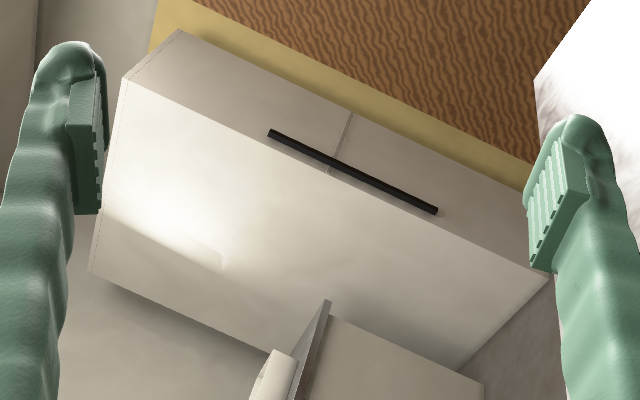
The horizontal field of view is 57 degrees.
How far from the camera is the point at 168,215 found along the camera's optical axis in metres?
3.057

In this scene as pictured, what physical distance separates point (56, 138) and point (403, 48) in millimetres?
2837

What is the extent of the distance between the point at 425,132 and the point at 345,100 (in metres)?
0.467

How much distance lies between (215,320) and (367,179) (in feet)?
4.604

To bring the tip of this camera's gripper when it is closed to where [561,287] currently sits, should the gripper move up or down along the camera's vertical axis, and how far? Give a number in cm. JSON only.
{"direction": "down", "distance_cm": 4.2}

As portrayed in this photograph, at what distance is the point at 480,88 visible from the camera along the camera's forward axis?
2.868 metres

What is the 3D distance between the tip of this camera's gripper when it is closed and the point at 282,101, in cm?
281.3

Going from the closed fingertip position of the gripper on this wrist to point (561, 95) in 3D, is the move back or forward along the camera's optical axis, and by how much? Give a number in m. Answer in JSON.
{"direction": "forward", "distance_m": 0.971}

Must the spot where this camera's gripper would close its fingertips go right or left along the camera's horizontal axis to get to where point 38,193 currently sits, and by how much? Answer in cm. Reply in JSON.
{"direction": "left", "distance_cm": 5.6}

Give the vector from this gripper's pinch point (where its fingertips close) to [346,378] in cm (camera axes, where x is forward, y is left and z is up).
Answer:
(243.2, -11.4, -80.6)

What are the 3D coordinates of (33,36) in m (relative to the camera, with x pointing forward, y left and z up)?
(3.456, 1.668, 0.952)

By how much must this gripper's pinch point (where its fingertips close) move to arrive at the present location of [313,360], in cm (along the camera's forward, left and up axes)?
(239.8, 3.1, -71.7)

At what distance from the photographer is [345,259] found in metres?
2.951

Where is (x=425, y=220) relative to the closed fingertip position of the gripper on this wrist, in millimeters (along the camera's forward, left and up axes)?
(2517, -476, -114)

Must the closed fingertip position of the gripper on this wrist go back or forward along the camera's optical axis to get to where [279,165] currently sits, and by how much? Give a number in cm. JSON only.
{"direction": "forward", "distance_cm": 252.2}

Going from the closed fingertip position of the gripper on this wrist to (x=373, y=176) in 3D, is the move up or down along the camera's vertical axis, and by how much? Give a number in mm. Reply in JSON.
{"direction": "up", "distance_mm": 89}

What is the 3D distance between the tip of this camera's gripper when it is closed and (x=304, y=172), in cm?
251.5

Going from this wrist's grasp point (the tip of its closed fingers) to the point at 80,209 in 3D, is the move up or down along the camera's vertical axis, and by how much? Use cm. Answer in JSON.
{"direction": "down", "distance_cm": 2.4}

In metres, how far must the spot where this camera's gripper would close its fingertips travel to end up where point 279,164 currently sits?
2.529

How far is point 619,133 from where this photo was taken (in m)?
0.861
